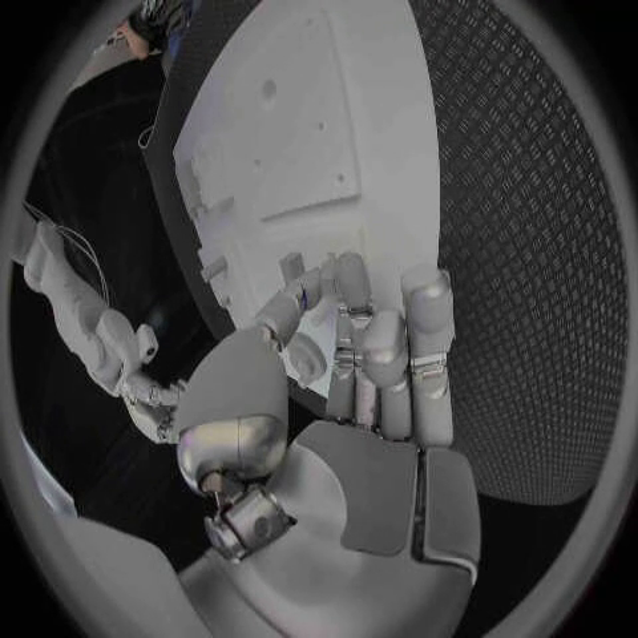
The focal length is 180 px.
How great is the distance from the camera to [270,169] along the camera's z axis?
0.414 ft

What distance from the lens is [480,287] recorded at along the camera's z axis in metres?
0.092

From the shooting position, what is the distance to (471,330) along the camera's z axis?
0.352 ft

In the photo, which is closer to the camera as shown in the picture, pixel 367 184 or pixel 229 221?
pixel 367 184

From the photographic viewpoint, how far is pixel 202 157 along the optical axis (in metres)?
0.150

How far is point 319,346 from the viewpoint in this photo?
0.217 m

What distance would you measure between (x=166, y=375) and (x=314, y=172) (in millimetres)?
1567

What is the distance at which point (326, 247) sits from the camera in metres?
0.135

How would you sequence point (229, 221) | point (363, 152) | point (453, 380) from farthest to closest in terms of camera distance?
point (229, 221) → point (453, 380) → point (363, 152)

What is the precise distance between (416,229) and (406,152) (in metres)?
0.039

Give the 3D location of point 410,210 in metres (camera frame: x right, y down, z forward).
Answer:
(0.055, -0.054, 0.096)

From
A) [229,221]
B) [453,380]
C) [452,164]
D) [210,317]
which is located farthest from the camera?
[210,317]

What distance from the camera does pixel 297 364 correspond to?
240 mm

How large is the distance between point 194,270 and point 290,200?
0.457 m

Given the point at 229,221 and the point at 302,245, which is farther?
the point at 229,221

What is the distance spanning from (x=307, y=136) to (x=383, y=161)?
5.3cm

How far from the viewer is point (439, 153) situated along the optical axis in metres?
0.074

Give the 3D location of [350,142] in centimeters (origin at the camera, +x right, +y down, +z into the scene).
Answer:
(1.7, -8.6, 8.9)

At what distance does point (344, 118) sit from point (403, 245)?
2.98 inches

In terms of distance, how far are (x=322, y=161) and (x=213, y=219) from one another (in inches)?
8.20

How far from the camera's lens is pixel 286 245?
161mm

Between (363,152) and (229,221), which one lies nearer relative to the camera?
(363,152)

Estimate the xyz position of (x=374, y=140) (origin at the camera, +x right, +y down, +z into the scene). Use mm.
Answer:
(32, -88, 87)
